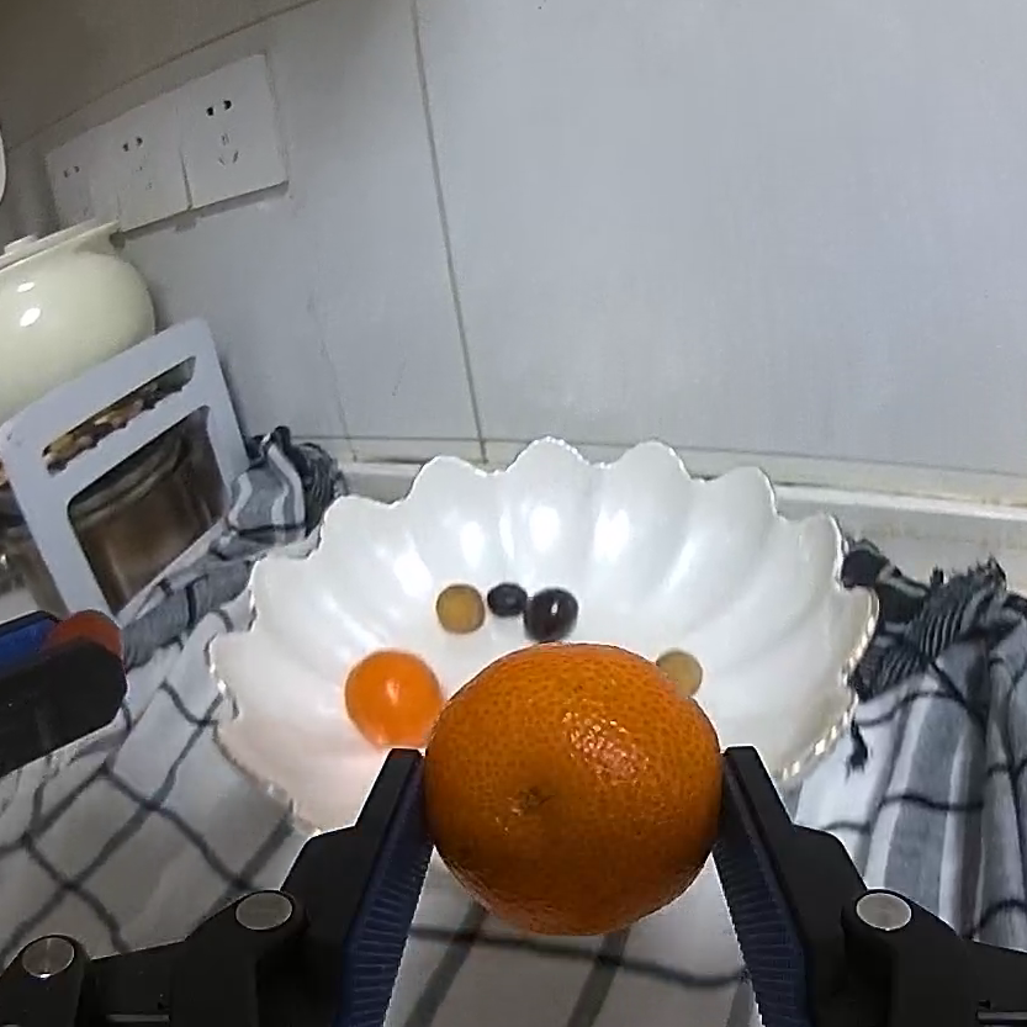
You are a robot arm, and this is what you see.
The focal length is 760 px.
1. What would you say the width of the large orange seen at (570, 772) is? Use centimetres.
4.3 centimetres.
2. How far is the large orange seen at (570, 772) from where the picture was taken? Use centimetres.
9.9 centimetres.
